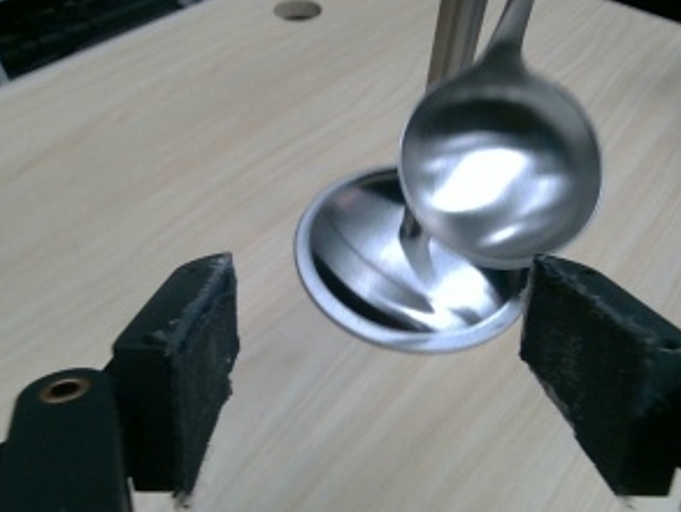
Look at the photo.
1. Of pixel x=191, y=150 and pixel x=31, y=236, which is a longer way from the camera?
pixel x=191, y=150
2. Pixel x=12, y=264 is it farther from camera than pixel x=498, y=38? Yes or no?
Yes
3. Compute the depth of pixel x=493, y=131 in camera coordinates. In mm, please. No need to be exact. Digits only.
171
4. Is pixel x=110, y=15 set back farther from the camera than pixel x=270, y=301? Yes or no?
Yes
